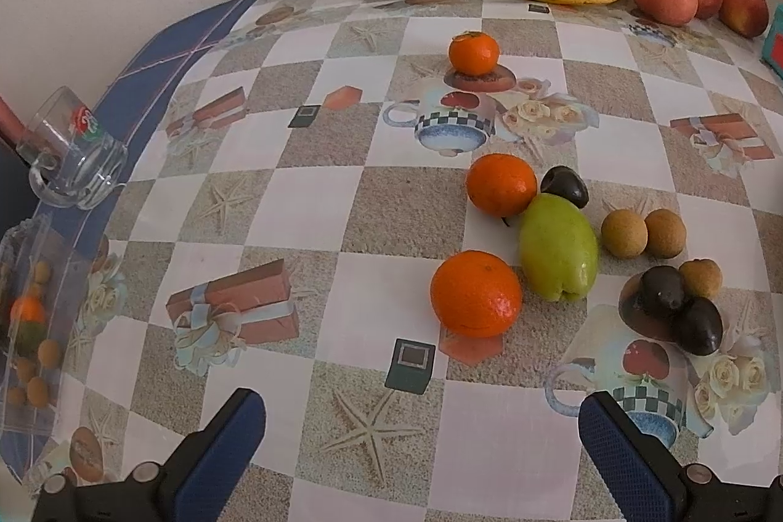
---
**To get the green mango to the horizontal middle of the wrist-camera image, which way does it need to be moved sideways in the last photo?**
Left.

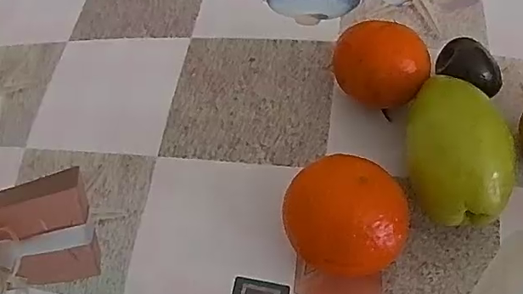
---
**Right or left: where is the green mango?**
Right.

